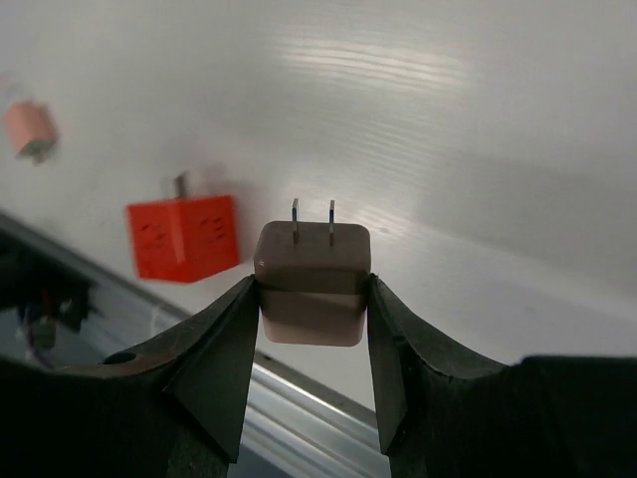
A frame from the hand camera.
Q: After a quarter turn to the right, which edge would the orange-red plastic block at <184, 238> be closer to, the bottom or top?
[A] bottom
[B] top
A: B
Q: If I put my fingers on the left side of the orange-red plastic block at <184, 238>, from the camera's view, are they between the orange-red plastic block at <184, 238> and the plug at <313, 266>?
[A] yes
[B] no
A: B
